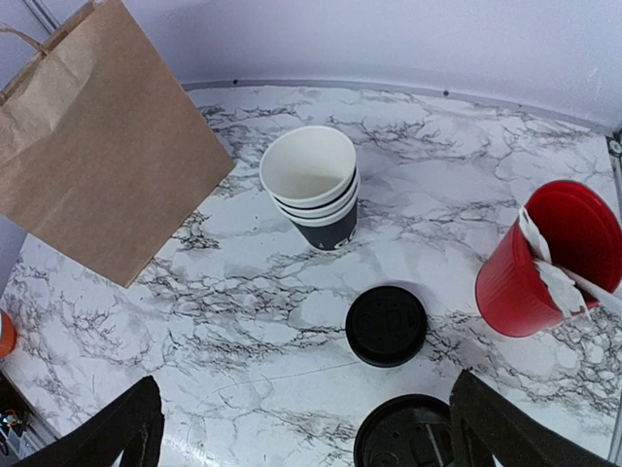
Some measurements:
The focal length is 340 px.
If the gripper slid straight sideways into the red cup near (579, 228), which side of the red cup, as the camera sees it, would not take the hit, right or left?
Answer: right
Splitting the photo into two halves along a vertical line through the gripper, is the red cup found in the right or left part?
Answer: right
